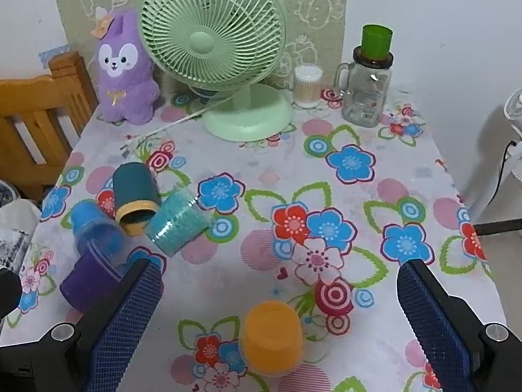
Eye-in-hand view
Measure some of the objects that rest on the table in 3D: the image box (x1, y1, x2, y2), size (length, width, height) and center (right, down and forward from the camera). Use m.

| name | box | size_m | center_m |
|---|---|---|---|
| orange cup | [239, 301, 304, 376] | [0.062, 0.059, 0.081] | [0.011, 0.156, 0.330] |
| cotton swab container | [144, 187, 211, 256] | [0.079, 0.051, 0.067] | [-0.112, 0.045, 0.438] |

